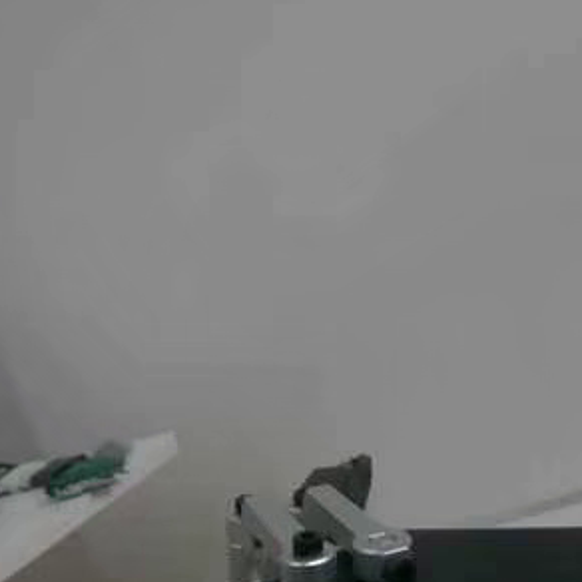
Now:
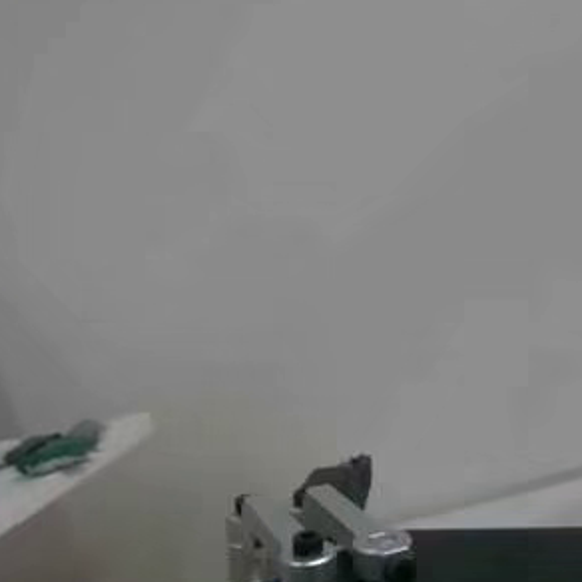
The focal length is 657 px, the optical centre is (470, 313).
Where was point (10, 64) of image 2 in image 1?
[35, 87]
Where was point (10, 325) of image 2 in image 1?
[33, 346]
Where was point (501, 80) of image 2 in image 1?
[523, 97]
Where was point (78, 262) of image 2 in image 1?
[101, 282]
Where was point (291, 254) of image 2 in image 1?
[314, 272]
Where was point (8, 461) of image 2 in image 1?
[34, 483]
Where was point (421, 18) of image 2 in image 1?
[443, 37]
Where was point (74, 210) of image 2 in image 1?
[97, 230]
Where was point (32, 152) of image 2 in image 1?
[56, 173]
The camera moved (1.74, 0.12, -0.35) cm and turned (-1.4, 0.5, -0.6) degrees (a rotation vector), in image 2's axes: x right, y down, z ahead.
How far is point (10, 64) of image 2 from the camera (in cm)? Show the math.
In image 1: (35, 87)
Lens distortion: too large to triangulate
Depth: about 65.8 cm
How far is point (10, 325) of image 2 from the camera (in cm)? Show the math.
In image 1: (33, 346)
Lens distortion: too large to triangulate
Depth: about 71.0 cm
